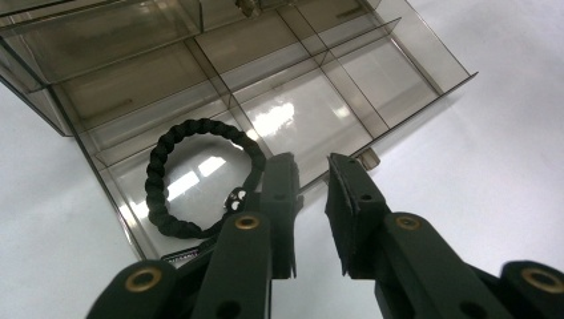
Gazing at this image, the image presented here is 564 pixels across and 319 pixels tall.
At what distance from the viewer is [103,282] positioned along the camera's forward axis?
0.430ft

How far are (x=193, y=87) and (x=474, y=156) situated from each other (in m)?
0.20

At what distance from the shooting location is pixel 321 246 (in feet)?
0.52

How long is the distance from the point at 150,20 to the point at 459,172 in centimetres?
20.4

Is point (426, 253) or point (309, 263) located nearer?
point (426, 253)

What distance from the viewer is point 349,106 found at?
19.6 centimetres

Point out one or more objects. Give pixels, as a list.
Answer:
- black braided bracelet [194, 177]

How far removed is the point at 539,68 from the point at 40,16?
0.35m

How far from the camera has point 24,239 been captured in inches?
5.13

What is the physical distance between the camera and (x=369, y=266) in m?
0.08

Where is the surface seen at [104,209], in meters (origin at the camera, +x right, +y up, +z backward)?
(-0.088, -0.025, -0.142)

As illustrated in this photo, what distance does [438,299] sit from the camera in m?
0.05

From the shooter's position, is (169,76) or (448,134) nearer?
(169,76)

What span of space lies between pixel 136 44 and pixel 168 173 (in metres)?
0.07

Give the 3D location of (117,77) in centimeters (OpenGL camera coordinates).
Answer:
(-9.6, 4.8, -16.7)

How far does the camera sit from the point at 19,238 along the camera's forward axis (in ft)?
0.43

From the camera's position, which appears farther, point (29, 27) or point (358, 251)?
point (29, 27)

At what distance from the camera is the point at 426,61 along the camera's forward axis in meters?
0.23
